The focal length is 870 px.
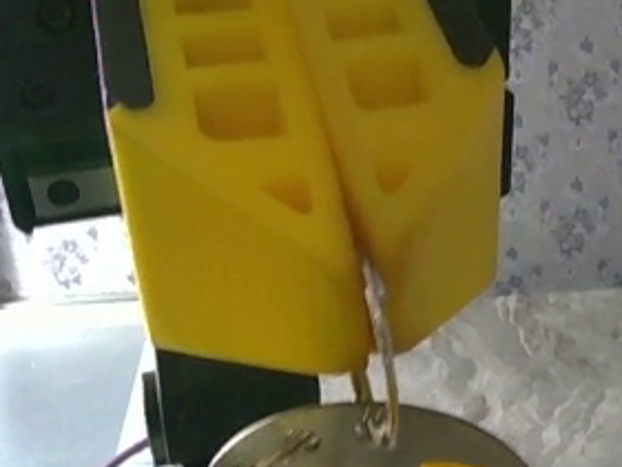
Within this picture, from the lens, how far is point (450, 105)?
0.105 metres

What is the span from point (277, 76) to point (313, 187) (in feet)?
0.060

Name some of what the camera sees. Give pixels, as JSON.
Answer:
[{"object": "keyring", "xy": [375, 355]}]

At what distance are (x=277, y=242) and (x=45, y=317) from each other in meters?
0.719

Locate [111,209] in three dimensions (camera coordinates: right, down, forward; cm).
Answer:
(-3.9, -0.5, 17.4)

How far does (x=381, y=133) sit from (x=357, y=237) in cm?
1.4

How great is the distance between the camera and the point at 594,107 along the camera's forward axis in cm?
74.4

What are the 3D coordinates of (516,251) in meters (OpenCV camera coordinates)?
(0.193, 0.016, 0.800)

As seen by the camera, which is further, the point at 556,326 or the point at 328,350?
the point at 556,326

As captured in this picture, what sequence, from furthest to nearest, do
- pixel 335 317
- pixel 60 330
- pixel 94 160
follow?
pixel 60 330, pixel 94 160, pixel 335 317

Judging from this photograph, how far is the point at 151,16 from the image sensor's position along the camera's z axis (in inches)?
4.49

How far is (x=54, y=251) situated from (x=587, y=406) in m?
0.471

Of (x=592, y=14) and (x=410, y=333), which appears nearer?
(x=410, y=333)

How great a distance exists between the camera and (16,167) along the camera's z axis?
0.164 meters

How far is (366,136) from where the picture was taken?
10.2cm

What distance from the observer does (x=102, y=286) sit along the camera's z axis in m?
0.794

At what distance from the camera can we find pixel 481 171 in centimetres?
10.5

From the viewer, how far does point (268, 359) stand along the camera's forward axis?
103mm
